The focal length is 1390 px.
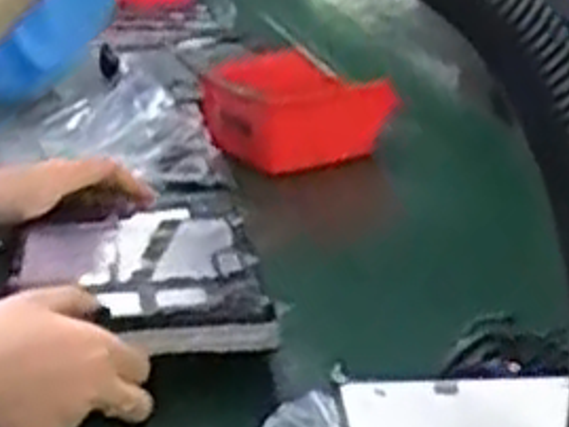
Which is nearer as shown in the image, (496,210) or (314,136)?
(496,210)

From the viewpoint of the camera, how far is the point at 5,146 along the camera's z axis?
1.24m

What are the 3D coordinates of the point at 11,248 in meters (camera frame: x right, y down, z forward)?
(-0.192, 0.024, 0.981)

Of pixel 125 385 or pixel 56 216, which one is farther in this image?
pixel 56 216

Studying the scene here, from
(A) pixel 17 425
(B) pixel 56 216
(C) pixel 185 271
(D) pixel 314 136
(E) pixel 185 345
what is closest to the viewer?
(A) pixel 17 425

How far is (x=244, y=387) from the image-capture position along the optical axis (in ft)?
2.56

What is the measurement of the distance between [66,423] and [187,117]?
1.587 ft

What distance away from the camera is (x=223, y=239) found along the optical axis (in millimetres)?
927

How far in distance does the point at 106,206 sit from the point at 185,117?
0.665 feet

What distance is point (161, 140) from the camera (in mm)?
1169

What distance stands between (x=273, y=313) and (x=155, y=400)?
0.270 ft

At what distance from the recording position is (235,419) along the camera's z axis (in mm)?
760

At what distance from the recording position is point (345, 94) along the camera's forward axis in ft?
3.85

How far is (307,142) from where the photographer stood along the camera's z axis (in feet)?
3.86

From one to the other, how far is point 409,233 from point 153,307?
0.807 ft

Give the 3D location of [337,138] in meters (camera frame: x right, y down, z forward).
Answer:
(0.045, -0.064, 1.187)

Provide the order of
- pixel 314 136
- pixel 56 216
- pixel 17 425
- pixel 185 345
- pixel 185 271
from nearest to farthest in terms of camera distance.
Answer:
pixel 17 425, pixel 185 345, pixel 185 271, pixel 56 216, pixel 314 136

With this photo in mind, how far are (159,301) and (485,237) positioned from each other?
8.95 inches

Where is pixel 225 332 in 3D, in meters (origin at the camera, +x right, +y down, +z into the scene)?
(-0.034, 0.068, 0.793)

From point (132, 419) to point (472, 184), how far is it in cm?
32.0

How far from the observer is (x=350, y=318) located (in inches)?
35.29

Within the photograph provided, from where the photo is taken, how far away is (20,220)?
0.98 metres
